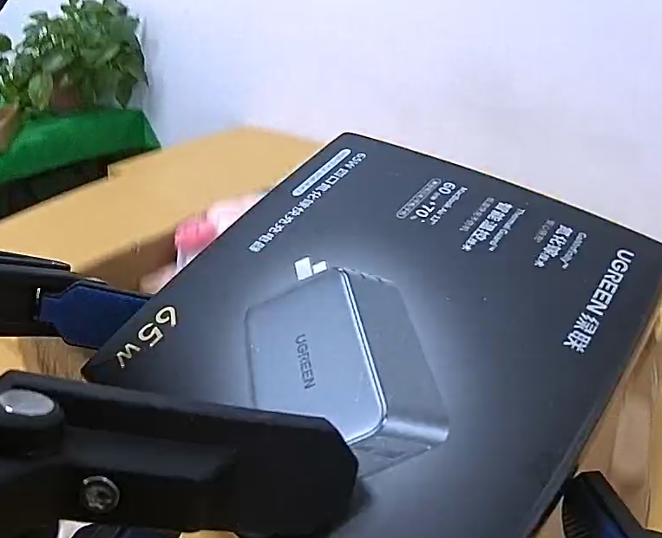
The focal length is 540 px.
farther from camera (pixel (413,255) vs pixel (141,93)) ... pixel (141,93)
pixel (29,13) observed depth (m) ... 1.462
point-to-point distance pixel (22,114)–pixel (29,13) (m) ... 0.606
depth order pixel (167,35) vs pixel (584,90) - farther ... pixel (167,35)
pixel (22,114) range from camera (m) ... 1.175
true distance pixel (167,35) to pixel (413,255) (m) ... 1.322
